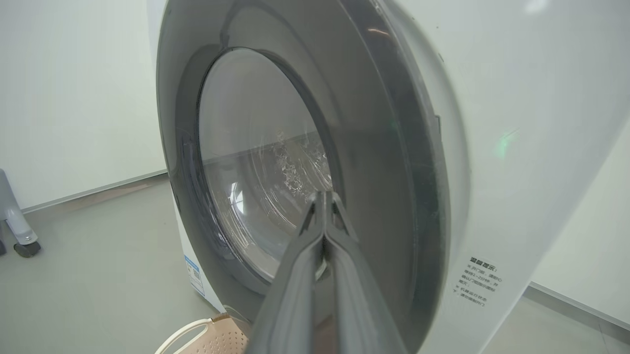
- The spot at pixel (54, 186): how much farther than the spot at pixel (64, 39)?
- 0.120 metres
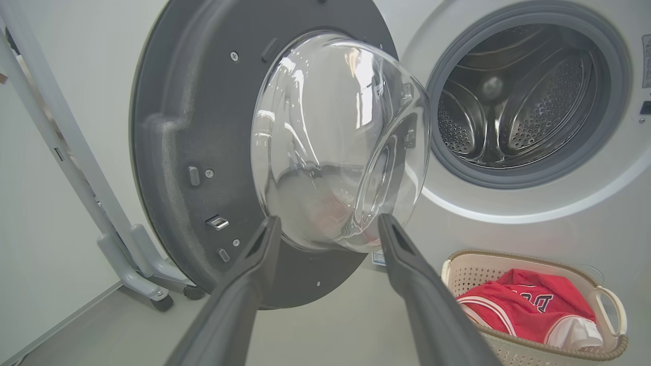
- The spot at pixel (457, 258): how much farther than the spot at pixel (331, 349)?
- 0.104 metres
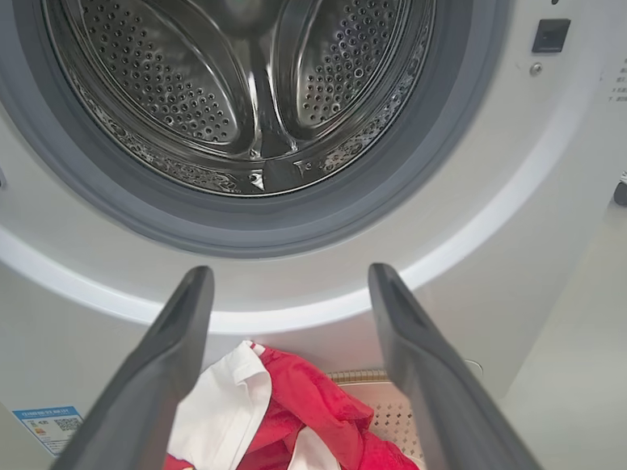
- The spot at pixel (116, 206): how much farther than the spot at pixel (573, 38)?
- 0.041 metres
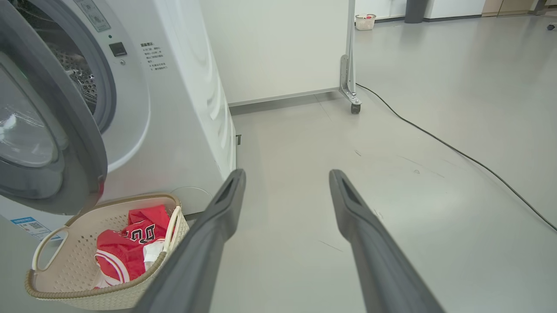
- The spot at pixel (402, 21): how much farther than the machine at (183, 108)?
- 2.634 metres
